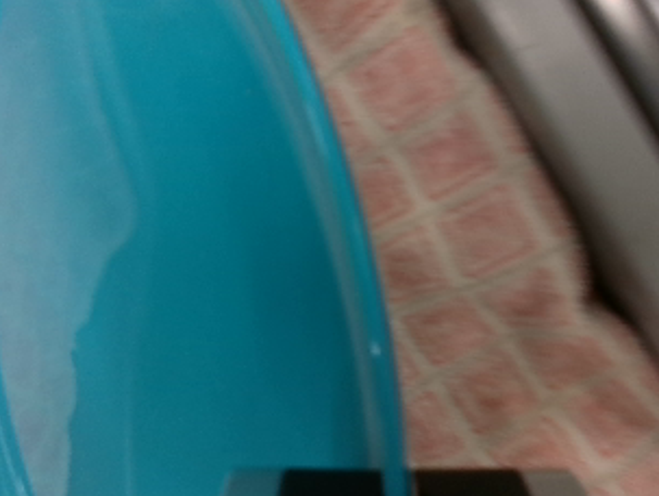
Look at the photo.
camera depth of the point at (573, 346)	0.17 m
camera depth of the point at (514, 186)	0.15 m
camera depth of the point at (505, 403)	0.18 m
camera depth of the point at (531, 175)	0.15 m
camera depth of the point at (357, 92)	0.15 m
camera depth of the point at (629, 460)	0.17 m
